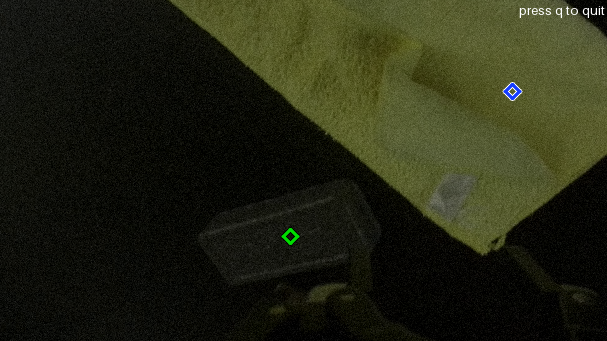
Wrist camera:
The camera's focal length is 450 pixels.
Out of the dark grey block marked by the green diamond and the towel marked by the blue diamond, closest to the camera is the towel.
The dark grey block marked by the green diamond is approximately 6 cm in width.
